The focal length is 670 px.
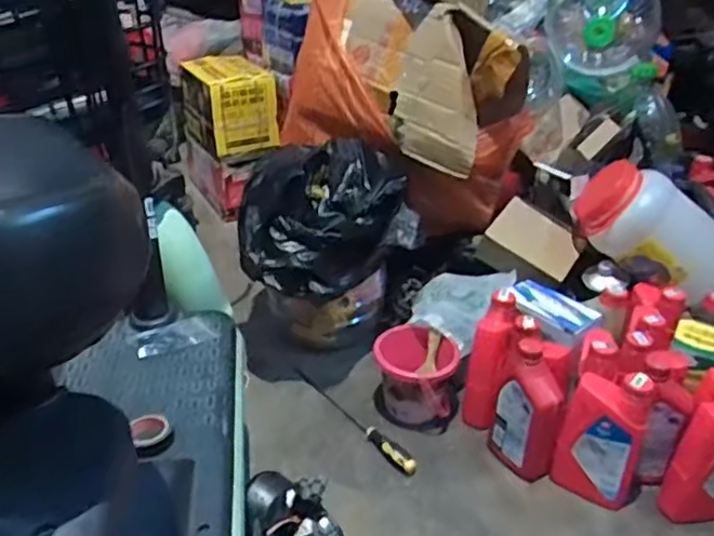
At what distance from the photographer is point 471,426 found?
4.044 feet

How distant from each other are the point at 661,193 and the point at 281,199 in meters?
0.72

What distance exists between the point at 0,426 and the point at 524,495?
845mm

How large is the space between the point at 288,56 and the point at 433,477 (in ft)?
4.48

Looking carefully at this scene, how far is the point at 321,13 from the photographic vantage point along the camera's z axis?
1474 millimetres

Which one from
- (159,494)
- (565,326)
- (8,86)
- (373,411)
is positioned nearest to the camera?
(159,494)

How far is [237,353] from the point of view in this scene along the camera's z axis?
3.207 ft

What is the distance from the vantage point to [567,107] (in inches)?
62.09

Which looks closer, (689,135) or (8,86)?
(8,86)

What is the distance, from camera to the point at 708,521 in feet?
3.54

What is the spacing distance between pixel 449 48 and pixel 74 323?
1066mm

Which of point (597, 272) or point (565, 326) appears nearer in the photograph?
point (565, 326)

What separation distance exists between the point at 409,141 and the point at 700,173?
86.7cm

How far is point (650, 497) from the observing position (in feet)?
3.64

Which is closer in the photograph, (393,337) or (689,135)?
(393,337)

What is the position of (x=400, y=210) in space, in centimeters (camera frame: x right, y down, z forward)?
(8.4, -11.1, 128.4)

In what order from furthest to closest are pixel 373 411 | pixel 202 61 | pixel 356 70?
1. pixel 202 61
2. pixel 356 70
3. pixel 373 411

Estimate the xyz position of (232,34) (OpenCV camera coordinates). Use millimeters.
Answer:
(-469, -878, 2518)

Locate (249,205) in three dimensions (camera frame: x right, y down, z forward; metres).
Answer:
(-0.198, -0.115, 1.237)

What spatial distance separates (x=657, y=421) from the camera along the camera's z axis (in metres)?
1.05

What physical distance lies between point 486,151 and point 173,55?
159.3 cm

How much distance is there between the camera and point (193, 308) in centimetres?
113.0

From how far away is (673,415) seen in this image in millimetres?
1063
